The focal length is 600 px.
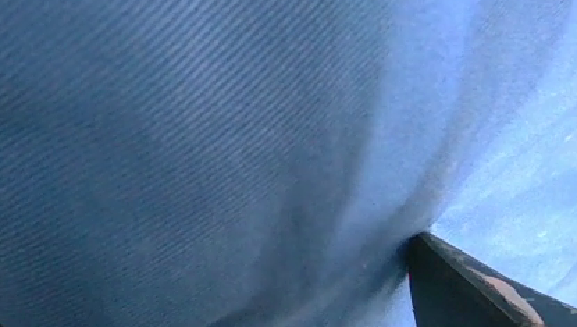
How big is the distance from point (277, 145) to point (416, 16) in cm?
3.3

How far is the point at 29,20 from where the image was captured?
0.222 ft

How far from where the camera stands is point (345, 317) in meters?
0.138

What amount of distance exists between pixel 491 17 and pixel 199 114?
6.8cm

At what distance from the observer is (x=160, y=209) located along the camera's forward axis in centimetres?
8.6

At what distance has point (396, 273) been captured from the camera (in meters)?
0.147

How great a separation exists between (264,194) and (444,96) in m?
0.045

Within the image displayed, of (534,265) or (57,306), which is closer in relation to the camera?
(57,306)

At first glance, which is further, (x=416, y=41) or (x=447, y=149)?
(x=447, y=149)

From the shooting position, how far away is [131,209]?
0.277 ft

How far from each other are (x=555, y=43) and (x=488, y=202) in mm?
47

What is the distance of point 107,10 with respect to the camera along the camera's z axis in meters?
0.071

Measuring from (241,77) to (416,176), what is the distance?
0.057 metres

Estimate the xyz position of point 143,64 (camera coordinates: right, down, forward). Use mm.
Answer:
(-19, -13, 76)

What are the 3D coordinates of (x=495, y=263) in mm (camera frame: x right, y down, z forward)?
(63, 31, 188)

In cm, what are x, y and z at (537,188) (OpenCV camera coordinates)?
(7.4, 0.8, 18.5)

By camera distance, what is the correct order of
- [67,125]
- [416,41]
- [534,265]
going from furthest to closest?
1. [534,265]
2. [416,41]
3. [67,125]

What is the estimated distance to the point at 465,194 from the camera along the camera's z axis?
0.160 m

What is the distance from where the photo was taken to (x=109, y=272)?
0.285 ft

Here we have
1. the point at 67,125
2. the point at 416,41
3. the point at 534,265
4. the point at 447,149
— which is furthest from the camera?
the point at 534,265

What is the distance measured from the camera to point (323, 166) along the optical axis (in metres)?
0.104

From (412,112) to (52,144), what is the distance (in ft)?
0.219
